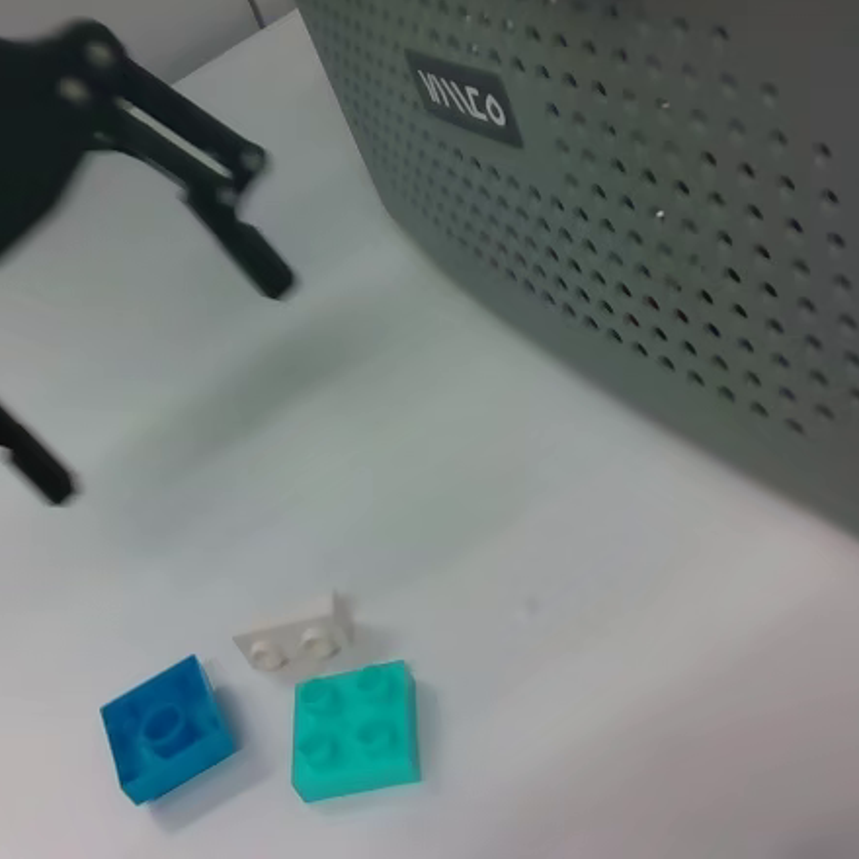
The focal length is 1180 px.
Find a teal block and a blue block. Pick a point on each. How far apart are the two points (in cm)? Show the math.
Teal block: at (354, 742), depth ≈ 29.9 cm
Blue block: at (166, 731), depth ≈ 32.7 cm
Offset across the image ≈ 5.0 cm
Depth offset = 32.7 − 29.9 = 2.8 cm
Total distance = √(offset across the image² + depth offset²) = √(5.0² + 2.8²) = 5.7 cm
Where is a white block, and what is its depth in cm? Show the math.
Position in the image: (293, 645)
Opposite edges: (252, 665), (350, 621)
Size in pixels = √((350 − 252)² + (665 − 621)²) = 107 px
True size ≈ 3.1 cm
Depth = focal length × true size / size in pixels = 1180 × 3.1 / 107 = 34.2 cm
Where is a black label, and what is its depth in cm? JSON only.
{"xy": [463, 96], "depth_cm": 32.9}
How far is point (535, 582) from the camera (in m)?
0.327
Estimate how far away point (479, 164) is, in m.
0.349
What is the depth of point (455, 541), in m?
0.351
